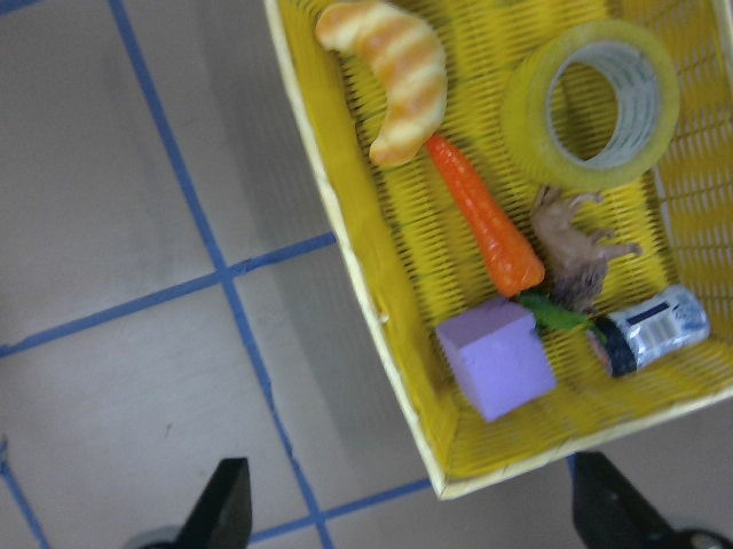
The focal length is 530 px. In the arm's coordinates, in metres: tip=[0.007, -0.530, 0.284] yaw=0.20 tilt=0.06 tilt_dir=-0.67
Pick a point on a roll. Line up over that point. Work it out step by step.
Roll: at (624, 52)
Spot straight below the gripper: (378, 324)
Error right in the image ≈ 0.173 m
Error up in the image ≈ 0.173 m
Image right, in the arm's axes = (cos(yaw), sin(yaw)) = (cos(0.20), sin(0.20)) = (0.980, 0.199)
Image up, in the arm's axes = (-sin(yaw), cos(yaw)) = (-0.199, 0.980)
Move = error right · image right + error up · image up = 0.173 · (0.980, 0.199) + 0.173 · (-0.199, 0.980) = (0.135, 0.204) m
Goal = tip + move = (0.007, -0.530) + (0.135, 0.204) = (0.142, -0.326) m
Length of the move = √(0.135² + 0.204²) = 0.245 m
Already lined up (within 0.02 m)? 0.245 ≥ 0.02, so no
